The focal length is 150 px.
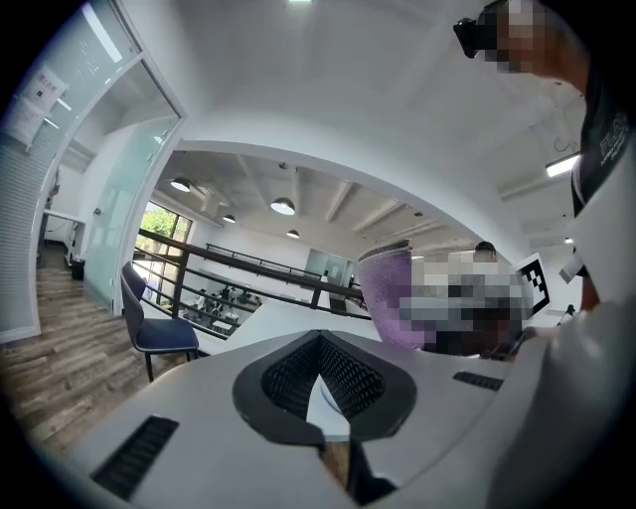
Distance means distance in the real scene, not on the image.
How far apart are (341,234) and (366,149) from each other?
5.87 metres

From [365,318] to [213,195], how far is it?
549.0 cm

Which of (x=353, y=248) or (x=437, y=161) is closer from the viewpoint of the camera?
(x=437, y=161)

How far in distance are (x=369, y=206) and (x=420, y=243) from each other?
274.0 cm

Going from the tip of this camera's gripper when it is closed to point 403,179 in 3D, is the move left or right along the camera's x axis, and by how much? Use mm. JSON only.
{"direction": "right", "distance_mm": 1034}

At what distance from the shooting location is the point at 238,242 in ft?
21.91

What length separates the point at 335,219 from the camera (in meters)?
6.84

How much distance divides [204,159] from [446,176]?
6.12 m

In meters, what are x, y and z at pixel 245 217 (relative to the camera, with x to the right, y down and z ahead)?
(-3.402, -1.894, 6.696)

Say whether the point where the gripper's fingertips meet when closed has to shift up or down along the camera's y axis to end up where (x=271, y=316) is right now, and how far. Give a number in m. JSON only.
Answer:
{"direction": "down", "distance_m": 0.294}

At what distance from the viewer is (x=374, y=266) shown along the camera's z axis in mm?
173

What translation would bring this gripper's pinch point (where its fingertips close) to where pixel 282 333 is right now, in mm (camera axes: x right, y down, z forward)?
(-168, 308, 540)

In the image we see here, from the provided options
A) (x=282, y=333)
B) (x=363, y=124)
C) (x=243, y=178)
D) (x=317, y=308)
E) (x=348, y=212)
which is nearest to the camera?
(x=282, y=333)

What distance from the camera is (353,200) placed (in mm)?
4995

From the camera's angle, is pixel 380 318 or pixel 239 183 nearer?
pixel 380 318

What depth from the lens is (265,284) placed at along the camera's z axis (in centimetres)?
650.6

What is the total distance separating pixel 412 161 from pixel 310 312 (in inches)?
87.13

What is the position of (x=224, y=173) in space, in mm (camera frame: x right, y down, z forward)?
(-3262, -2931, 4396)

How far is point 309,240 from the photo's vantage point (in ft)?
23.36

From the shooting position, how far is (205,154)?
3.37m

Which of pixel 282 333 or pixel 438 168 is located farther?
pixel 438 168

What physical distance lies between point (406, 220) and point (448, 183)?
334.8cm

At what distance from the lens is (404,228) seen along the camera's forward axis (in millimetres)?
5328

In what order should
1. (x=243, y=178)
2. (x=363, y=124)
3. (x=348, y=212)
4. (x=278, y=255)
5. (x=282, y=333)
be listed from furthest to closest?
(x=278, y=255)
(x=348, y=212)
(x=243, y=178)
(x=363, y=124)
(x=282, y=333)

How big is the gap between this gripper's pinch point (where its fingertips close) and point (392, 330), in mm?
107

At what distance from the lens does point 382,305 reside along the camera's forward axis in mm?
168

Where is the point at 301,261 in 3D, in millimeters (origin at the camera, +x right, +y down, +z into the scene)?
(-729, 259, 7121)
